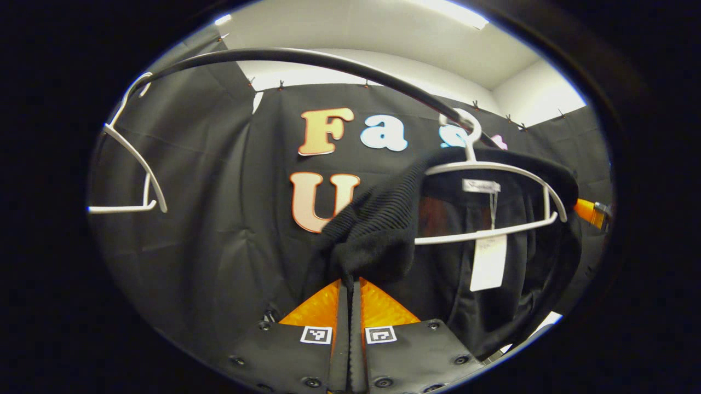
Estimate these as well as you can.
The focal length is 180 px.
distance camera to the spot at pixel (388, 147) - 76.9 centimeters
deeper of the spot at pixel (424, 201) and the spot at pixel (342, 297) - The spot at pixel (424, 201)
the spot at pixel (429, 177) camera depth - 17.4 centimeters
the spot at pixel (424, 78) camera range - 93.2 centimeters
the spot at pixel (434, 168) distance to camera - 16.7 centimeters
range the spot at pixel (424, 78) to the spot at pixel (429, 177) - 135.9 centimeters
